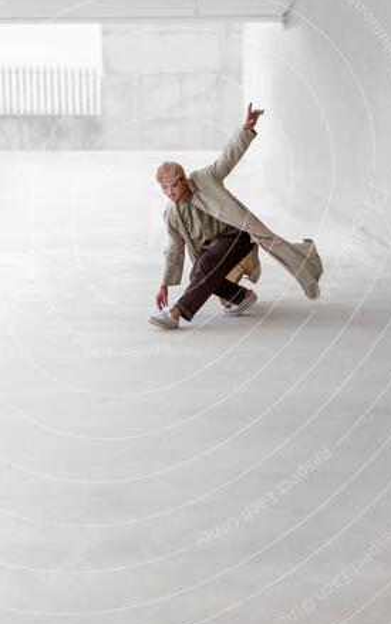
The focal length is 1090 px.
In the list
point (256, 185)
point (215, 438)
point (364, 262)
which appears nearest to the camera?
point (215, 438)

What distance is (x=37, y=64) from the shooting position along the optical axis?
29105mm

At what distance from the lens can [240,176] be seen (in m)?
20.9

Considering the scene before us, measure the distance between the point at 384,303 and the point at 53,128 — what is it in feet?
72.0

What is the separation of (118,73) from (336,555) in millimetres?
26603

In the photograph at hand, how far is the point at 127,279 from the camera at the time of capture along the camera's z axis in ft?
27.9

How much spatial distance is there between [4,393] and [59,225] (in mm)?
6908

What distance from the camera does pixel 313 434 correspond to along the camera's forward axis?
4572 millimetres

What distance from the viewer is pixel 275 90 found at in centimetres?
1933

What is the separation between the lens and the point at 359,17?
11.0 metres

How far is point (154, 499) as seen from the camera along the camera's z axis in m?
3.88

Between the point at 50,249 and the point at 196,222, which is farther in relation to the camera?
the point at 50,249

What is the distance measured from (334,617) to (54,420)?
85.2 inches

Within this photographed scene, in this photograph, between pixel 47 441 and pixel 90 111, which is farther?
pixel 90 111

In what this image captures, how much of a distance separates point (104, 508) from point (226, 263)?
128 inches

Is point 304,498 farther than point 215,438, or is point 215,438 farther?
point 215,438

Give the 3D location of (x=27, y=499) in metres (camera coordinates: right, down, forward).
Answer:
(-0.60, 0.66, 3.89)

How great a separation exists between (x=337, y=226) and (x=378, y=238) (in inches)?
59.0

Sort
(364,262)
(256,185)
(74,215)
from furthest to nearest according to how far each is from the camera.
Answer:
1. (256,185)
2. (74,215)
3. (364,262)

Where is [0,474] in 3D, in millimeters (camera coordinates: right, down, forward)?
(-741, 615, 4162)

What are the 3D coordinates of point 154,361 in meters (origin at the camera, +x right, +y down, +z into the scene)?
(-0.22, 0.27, 5.91)

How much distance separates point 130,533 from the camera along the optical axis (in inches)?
141

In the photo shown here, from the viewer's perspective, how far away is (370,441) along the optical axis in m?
4.45
